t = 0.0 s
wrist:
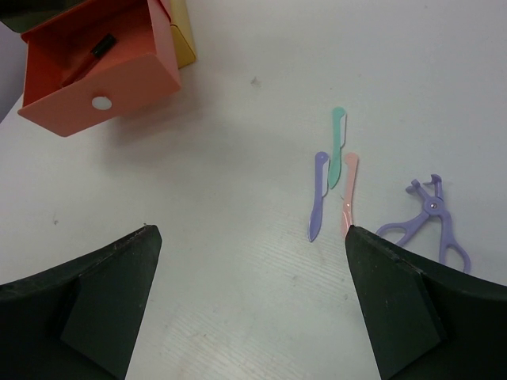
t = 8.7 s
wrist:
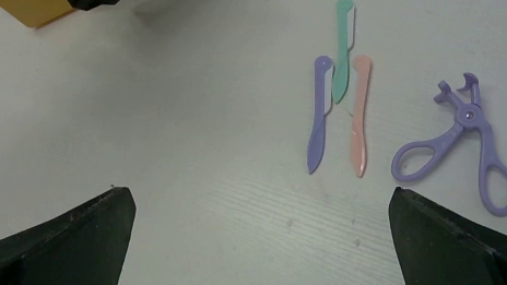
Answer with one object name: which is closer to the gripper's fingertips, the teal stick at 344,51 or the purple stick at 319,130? purple stick
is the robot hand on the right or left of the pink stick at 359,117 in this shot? left
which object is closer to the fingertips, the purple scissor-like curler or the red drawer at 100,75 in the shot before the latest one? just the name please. purple scissor-like curler
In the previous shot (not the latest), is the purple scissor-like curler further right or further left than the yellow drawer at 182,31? right
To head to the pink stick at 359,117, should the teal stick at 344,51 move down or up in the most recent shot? down
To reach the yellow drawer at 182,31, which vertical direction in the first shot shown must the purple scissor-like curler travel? up
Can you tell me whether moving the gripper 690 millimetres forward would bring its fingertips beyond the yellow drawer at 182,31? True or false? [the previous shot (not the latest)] true
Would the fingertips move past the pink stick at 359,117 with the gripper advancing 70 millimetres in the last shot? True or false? false
